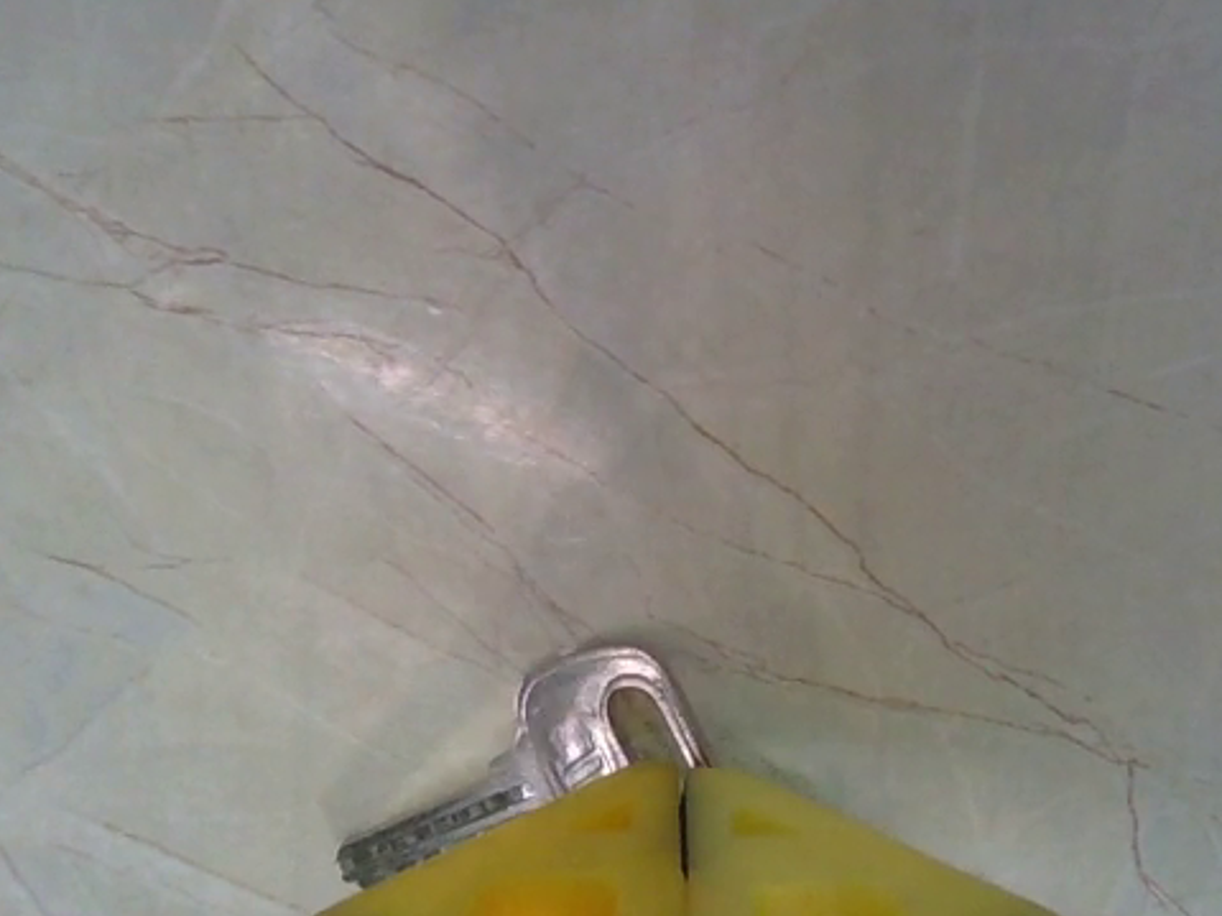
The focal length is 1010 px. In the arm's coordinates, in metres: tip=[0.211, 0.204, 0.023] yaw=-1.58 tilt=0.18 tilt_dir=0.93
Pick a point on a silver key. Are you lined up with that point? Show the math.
Silver key: at (572, 697)
Going straight down, the gripper lands at: (699, 740)
Gap right in the picture ≈ -0.013 m
Gap up in the picture ≈ 0.004 m
Picture right, in the arm's axes = (cos(yaw), sin(yaw)) = (cos(-1.58), sin(-1.58)) = (-0.009, -1.000)
Picture up, in the arm's axes = (-sin(yaw), cos(yaw)) = (1.000, -0.009)
Move = gap right * picture right + gap up * picture up = -0.013 * (-0.009, -1.000) + 0.004 * (1.000, -0.009) = (0.004, 0.013) m
Goal = tip + move = (0.211, 0.204) + (0.004, 0.013) = (0.215, 0.217) m
Distance to move = sqrt(0.004^2 + 0.013^2) = 0.014 m
Lined up (within 0.02 m)? 0.014 < 0.02, so yes
